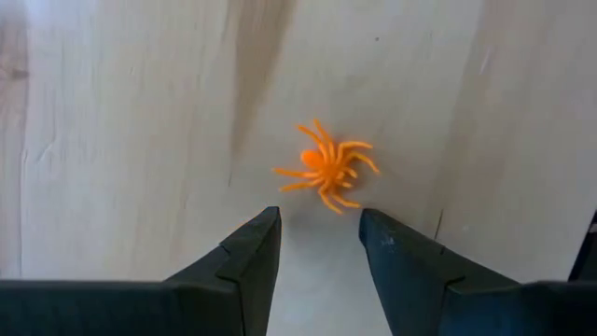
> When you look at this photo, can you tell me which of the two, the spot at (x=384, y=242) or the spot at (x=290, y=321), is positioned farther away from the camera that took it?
The spot at (x=290, y=321).
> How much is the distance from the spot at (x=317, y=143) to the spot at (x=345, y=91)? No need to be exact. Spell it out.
Nineteen millimetres.
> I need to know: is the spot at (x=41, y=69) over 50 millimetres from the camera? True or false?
True.
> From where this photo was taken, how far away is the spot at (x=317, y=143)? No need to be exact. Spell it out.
One hundred millimetres.
